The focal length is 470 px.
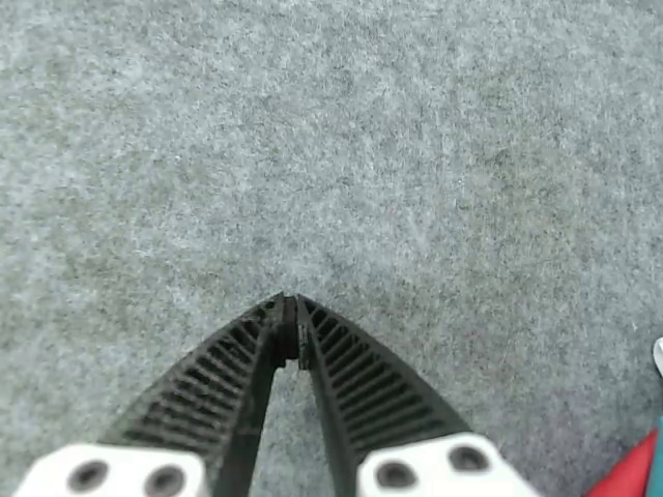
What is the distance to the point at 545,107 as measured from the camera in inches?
6.99

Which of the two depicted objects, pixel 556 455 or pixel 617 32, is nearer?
pixel 556 455

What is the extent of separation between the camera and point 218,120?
0.159 m

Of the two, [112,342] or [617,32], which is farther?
[617,32]

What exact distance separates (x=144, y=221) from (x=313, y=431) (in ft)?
0.275

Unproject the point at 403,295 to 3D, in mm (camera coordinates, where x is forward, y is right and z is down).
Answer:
(156, 26, 18)

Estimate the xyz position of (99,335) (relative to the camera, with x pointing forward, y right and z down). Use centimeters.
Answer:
(14.1, -6.7, 2.8)

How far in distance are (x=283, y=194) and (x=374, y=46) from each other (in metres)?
0.066

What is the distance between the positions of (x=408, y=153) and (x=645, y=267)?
96 millimetres

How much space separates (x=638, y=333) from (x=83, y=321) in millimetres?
183

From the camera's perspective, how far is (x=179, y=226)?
15.0cm

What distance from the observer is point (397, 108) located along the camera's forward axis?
0.169m

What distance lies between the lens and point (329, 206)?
159mm

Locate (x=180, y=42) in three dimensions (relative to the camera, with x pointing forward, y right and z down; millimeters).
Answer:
(163, -50, -69)

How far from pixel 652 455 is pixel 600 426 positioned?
0.019 metres

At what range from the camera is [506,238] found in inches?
6.50

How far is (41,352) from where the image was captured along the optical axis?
138 mm

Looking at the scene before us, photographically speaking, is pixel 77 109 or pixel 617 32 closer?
pixel 77 109

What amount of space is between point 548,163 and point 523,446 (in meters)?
0.099

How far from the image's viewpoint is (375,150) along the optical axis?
165mm

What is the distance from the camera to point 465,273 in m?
0.160
